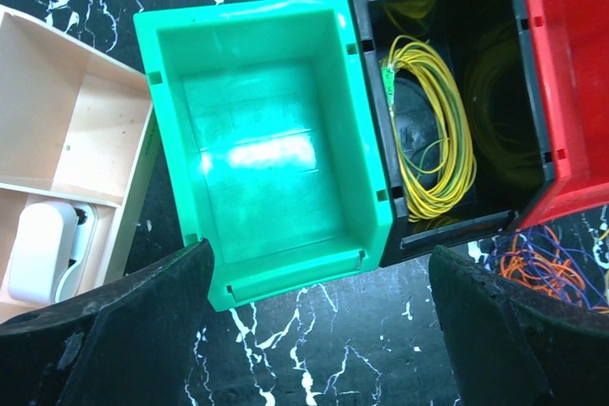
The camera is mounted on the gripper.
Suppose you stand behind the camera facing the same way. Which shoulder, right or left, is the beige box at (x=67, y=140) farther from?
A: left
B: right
B: right
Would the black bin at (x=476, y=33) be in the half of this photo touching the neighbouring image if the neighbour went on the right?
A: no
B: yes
B: yes
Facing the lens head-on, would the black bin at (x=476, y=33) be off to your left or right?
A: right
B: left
B: left
